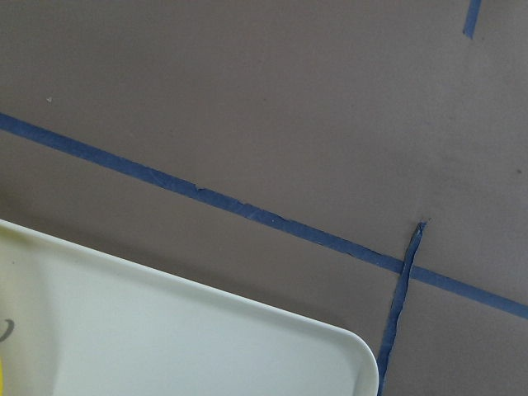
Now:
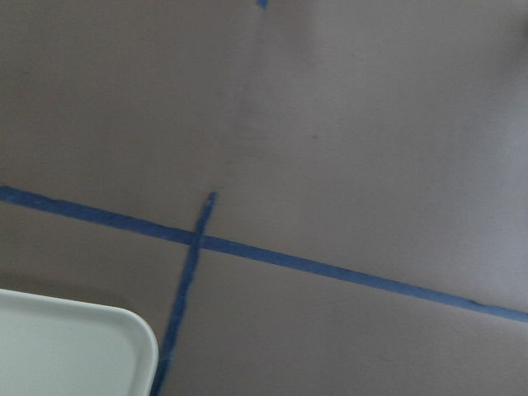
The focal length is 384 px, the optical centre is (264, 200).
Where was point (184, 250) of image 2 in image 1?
[394, 278]
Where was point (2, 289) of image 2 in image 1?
[248, 300]
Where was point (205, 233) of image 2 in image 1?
[414, 263]
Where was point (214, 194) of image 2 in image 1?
[423, 224]
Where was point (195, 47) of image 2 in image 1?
[408, 79]
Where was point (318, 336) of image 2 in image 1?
[520, 382]
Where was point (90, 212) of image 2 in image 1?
[315, 234]
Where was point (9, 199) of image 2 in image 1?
[251, 216]
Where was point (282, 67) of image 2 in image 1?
[488, 99]
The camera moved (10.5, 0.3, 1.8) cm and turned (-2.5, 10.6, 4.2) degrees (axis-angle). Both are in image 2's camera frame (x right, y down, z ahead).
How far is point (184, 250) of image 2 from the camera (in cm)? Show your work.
Same point in image 1: (394, 278)
Lens distortion: small
With the camera's turn undone = (394, 278) rotated by (2.5, -10.6, -4.2) degrees = (322, 251)
Disparity in x = 322 - 184 = 138 px
Pixels from centre = 322 - 264 = 58 px
Depth = (focal length × move right - pixels from centre × move ahead) / disparity = (384 × 10.5 - 58 × 1.8) / 138 = (4032 - 104.4) / 138 = 3927.6 / 138 = 28.5 cm
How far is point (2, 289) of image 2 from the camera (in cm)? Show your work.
Same point in image 1: (248, 300)
Lens distortion: small
With the camera's turn undone = (248, 300) rotated by (2.5, -10.6, -4.2) degrees = (183, 288)
Disparity in x = 183 - 2 = 181 px
Pixels from centre = 183 - 264 = -81 px
Depth = (focal length × move right - pixels from centre × move ahead) / disparity = (384 × 10.5 - (-81) × 1.8) / 181 = (4032 - (-145.8)) / 181 = 4177.8 / 181 = 23.1 cm
